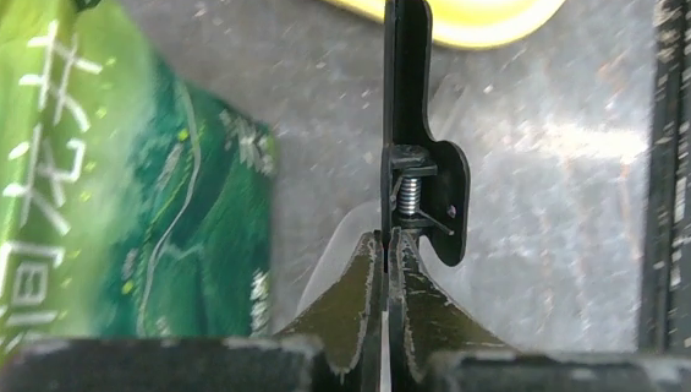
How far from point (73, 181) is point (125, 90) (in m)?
0.052

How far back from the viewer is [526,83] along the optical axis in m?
0.399

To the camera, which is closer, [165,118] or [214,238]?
[165,118]

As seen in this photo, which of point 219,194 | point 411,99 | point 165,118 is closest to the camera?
point 411,99

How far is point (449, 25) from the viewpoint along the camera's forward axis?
32.8 cm

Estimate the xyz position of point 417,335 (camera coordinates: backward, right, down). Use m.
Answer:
(-0.080, 0.011, 0.021)

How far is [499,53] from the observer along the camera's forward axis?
1.331ft

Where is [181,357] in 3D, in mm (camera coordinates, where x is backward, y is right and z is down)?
(-35, -10, 10)

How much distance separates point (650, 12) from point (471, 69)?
14.7cm

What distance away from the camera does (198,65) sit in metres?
0.448

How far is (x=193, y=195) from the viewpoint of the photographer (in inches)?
12.17

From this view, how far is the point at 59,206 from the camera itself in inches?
9.95

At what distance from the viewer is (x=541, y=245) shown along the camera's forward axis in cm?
38.4

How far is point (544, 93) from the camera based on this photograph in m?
0.396

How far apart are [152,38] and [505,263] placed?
13.59 inches

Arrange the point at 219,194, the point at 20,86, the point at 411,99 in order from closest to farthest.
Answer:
the point at 411,99
the point at 20,86
the point at 219,194

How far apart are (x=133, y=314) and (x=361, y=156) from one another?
200mm

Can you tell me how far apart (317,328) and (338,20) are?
0.385 meters

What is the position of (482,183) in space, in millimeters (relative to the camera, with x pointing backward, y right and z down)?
(-397, 105, -10)

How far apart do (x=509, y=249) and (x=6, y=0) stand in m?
0.334

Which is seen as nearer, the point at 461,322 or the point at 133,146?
the point at 461,322

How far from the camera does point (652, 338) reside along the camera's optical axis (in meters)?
0.364

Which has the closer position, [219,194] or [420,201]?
[420,201]
